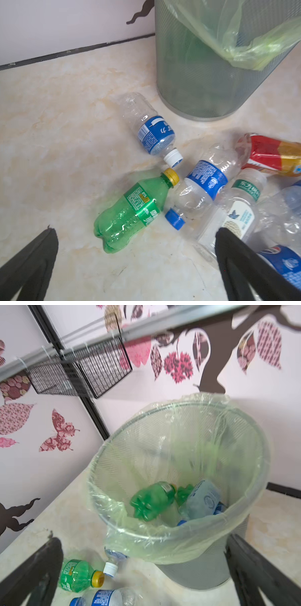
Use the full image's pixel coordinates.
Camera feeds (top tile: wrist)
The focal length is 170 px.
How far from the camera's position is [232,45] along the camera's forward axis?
0.637 feet

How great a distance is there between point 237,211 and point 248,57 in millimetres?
195

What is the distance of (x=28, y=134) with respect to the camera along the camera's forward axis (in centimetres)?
36.8

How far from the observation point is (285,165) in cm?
30.3

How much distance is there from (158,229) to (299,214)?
0.20m

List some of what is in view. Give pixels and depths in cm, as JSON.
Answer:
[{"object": "green bottle", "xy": [132, 208], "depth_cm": 25.9}]

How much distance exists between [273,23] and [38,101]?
46.8 cm

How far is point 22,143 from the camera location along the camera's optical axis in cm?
36.0

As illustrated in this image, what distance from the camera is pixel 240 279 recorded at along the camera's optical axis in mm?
86

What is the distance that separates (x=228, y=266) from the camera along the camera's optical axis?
9.3cm

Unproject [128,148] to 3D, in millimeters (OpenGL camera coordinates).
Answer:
(-48, 5, -360)

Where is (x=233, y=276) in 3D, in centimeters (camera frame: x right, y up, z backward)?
(4.0, -5.7, -8.9)

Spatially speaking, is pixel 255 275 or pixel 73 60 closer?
pixel 255 275

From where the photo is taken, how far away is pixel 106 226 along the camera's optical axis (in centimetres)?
25.6

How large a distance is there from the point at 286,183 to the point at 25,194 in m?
0.50

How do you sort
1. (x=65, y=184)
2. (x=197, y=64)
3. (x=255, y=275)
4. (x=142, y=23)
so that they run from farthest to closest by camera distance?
(x=142, y=23), (x=65, y=184), (x=197, y=64), (x=255, y=275)

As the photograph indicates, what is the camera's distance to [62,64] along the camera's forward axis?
449mm

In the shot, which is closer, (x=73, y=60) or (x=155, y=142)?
(x=155, y=142)
